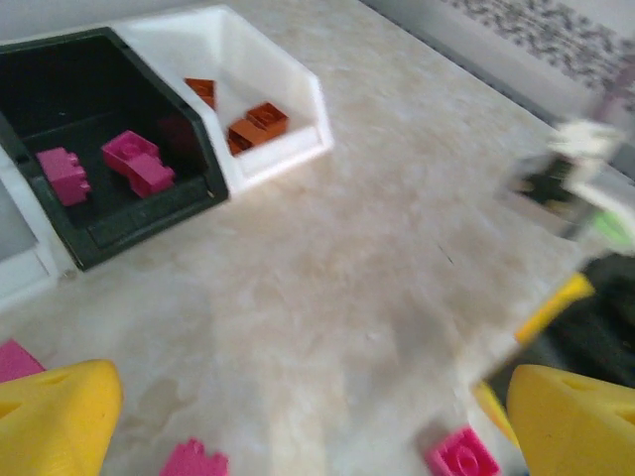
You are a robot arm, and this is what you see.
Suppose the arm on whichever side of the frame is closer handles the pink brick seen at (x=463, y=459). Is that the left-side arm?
No
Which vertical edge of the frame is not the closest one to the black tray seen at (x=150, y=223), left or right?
Right
